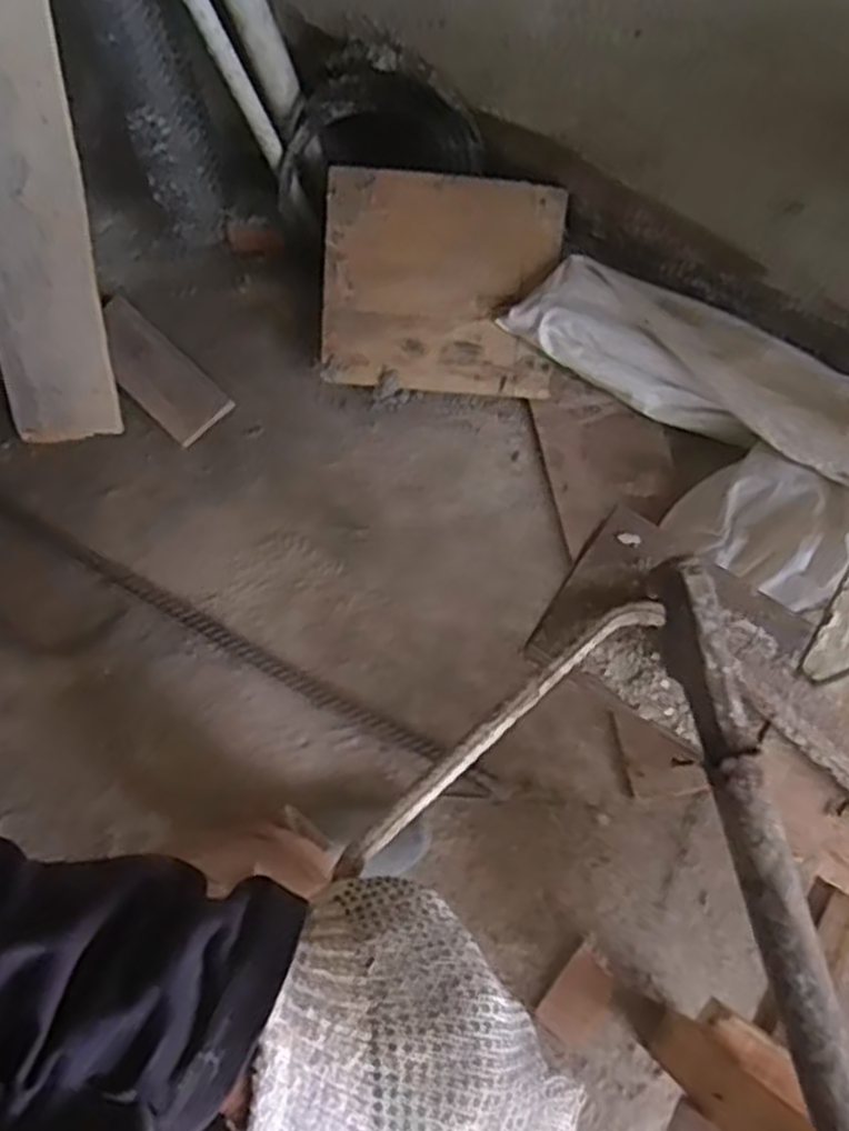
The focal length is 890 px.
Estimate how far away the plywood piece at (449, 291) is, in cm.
143.2
